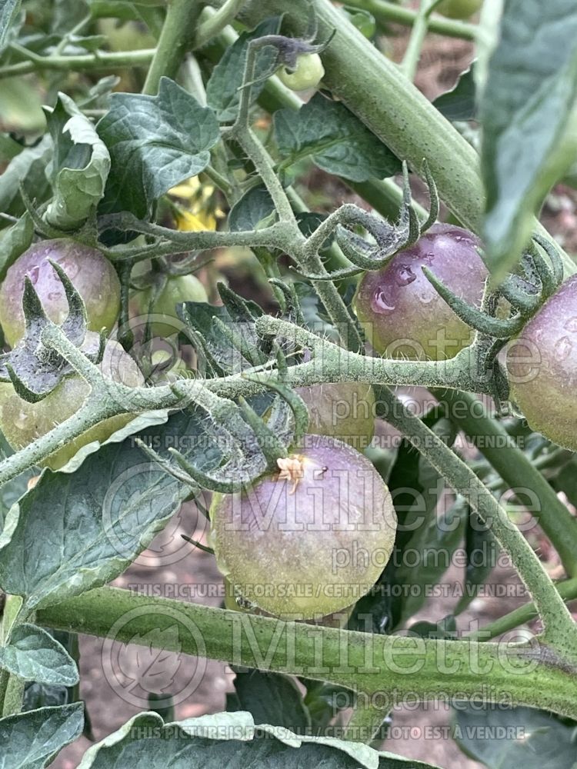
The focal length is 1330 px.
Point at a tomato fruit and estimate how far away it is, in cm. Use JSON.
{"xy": [307, 532], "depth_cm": 24.8}
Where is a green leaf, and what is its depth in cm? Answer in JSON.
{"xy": [153, 145], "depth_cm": 29.7}
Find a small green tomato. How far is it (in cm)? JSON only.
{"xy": [303, 73], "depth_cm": 29.7}
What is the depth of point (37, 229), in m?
0.305
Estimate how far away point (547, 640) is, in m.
0.281
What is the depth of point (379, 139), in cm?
31.1
